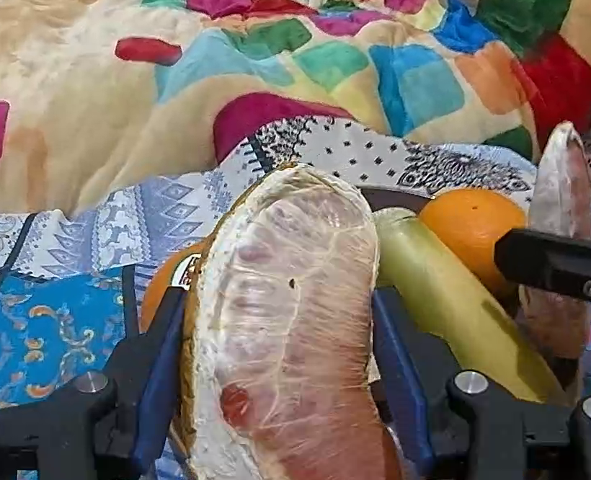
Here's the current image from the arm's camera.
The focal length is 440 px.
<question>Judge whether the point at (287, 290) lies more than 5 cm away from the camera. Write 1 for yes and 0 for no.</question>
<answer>1</answer>
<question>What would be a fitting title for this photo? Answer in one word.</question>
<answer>Fruit</answer>
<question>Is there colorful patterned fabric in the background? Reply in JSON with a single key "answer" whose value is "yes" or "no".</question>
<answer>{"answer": "yes"}</answer>
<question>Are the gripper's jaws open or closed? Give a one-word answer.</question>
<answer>Open</answer>
